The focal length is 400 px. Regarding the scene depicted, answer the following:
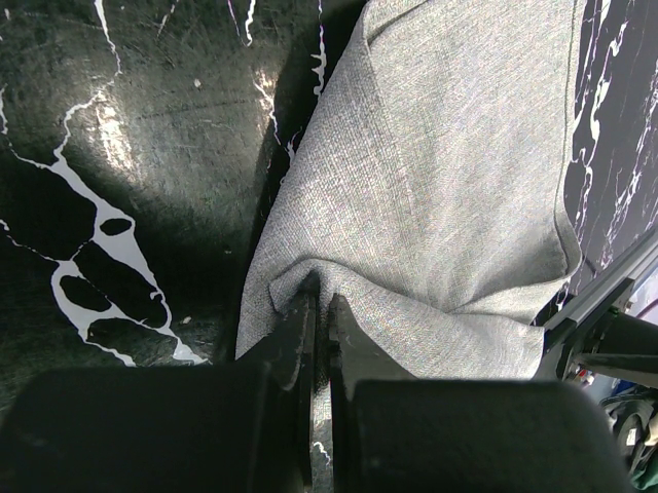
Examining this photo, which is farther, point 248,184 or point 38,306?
point 248,184

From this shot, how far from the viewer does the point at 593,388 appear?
0.562 meters

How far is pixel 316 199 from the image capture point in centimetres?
13.6

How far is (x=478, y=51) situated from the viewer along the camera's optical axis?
7.05 inches

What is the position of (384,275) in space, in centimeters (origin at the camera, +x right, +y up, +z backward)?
(2.3, -1.1, -17.5)

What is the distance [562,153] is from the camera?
0.264m

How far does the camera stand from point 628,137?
0.354 meters

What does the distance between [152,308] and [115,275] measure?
1.6 cm

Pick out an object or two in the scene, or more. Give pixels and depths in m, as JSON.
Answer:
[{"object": "napkin", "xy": [442, 175], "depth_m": 0.184}]

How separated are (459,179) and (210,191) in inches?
5.07

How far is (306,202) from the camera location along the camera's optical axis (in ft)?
0.441

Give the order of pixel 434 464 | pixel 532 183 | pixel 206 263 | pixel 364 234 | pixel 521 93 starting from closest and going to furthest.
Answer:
pixel 434 464
pixel 206 263
pixel 364 234
pixel 521 93
pixel 532 183

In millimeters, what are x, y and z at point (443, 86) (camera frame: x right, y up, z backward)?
(48, 69, -169)

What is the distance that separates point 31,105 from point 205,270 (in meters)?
0.061

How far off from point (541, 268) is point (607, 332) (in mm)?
255

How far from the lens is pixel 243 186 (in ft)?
0.411

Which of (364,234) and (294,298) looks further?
(364,234)

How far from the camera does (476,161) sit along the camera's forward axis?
0.205 meters
